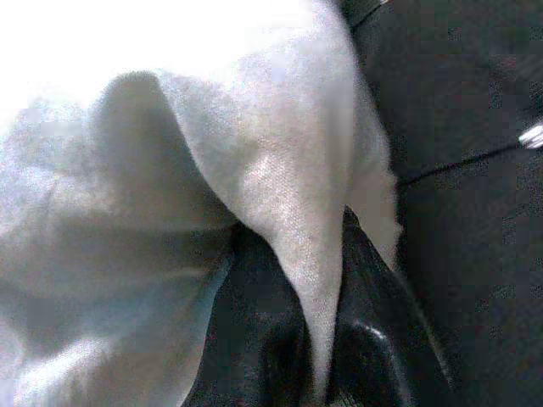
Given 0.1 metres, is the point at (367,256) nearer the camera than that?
yes
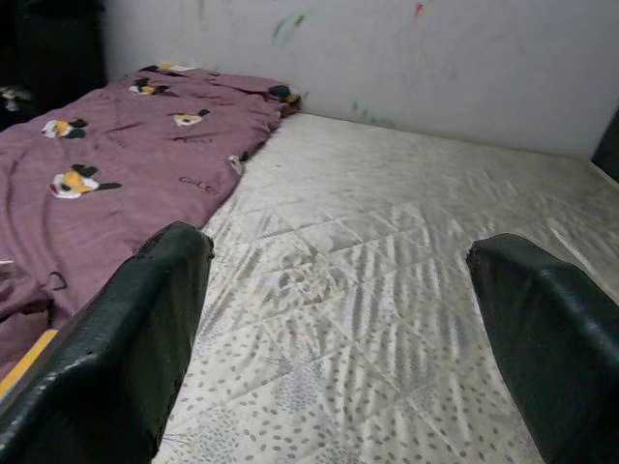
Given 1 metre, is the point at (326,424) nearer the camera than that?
yes
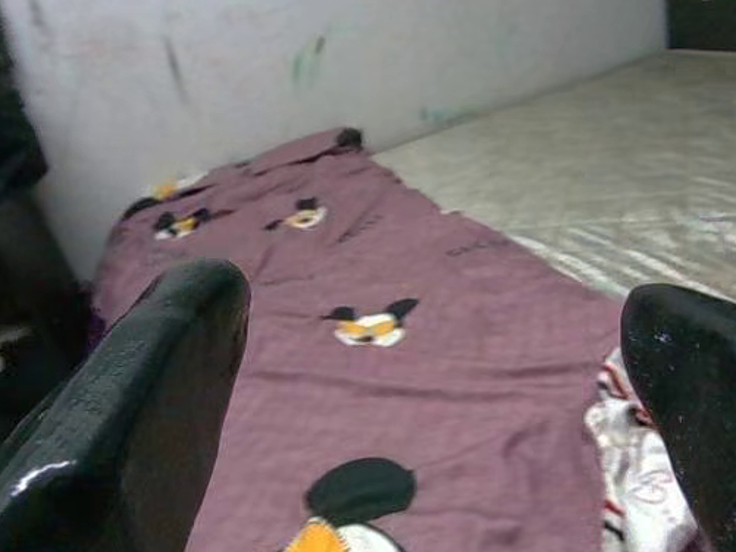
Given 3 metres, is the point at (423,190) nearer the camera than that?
yes
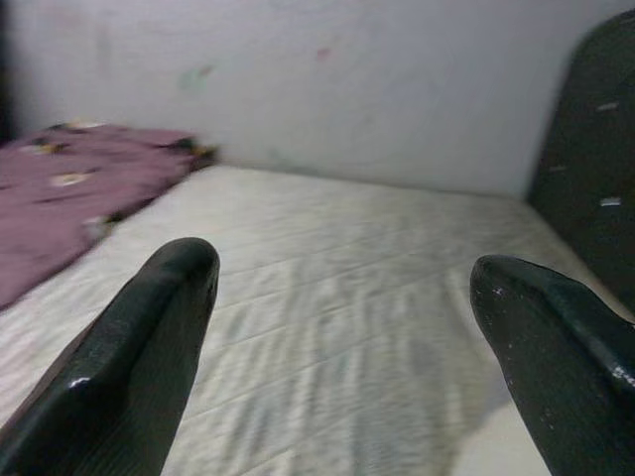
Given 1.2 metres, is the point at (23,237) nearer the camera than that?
yes
